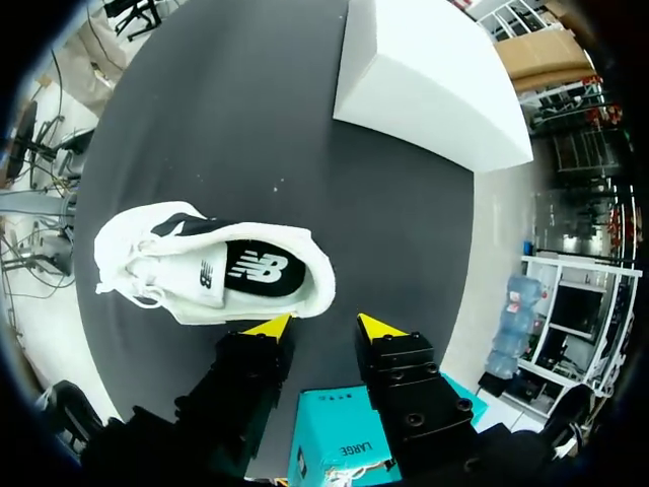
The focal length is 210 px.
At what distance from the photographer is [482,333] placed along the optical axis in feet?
4.974

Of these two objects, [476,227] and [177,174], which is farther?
[476,227]

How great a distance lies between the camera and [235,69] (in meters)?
0.221

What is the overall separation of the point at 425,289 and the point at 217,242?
1.011 ft

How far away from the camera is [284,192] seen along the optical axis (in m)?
0.252

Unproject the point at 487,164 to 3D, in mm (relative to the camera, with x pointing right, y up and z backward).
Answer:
(287, 130, -283)

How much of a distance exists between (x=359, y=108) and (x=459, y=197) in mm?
245

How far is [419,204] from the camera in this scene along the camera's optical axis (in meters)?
0.306

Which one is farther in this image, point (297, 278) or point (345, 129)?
point (345, 129)

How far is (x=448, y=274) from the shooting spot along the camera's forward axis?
1.089 ft

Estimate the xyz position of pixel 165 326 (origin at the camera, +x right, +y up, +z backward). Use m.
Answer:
(-0.215, -0.118, -0.214)

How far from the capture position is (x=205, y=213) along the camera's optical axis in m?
0.227

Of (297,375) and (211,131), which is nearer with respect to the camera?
(211,131)

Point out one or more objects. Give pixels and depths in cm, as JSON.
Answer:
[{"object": "tongue", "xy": [202, 275], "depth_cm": 15.0}]

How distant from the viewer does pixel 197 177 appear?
221 mm

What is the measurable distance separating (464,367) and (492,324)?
0.520m

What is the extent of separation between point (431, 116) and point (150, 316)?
1.456ft

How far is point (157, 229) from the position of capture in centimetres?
16.2
